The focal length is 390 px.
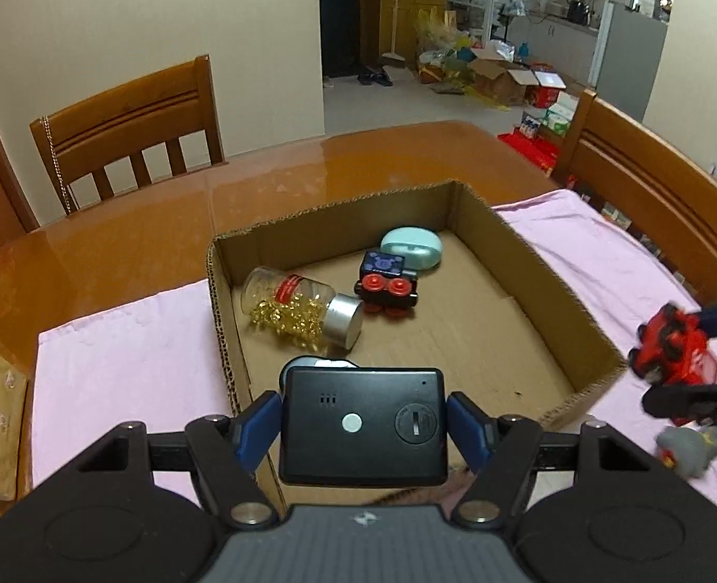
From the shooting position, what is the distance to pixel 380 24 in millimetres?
2997

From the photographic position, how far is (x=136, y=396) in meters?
0.285

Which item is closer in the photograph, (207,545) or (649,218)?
(207,545)

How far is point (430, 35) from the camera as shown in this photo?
9.995 ft

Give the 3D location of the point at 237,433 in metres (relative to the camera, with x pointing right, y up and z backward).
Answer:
(-0.037, -0.042, -0.107)

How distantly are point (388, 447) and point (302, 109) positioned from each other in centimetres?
217.2

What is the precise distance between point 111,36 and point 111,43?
35 mm

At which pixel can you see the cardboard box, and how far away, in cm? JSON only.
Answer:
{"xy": [552, 290], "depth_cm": 28.3}

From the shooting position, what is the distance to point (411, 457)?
0.130 meters

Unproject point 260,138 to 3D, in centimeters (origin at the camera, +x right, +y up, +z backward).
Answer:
(-55.2, 86.3, -201.8)

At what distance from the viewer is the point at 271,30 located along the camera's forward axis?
1591mm

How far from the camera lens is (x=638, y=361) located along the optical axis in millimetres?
154

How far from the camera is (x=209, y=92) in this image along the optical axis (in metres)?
0.658

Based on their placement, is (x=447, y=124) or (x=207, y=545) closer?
(x=207, y=545)

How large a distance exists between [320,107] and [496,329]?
2.047m

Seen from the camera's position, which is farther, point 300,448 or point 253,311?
point 253,311

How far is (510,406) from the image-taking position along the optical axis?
0.883 feet

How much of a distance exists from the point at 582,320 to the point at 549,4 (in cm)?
515.8
